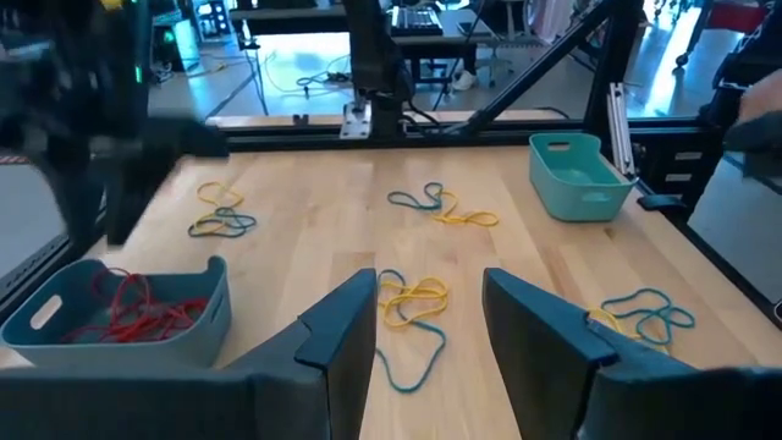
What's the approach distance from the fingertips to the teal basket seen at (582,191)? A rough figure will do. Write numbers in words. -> thirty-six centimetres
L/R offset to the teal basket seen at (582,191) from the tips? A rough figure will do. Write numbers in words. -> right: twenty-one centimetres
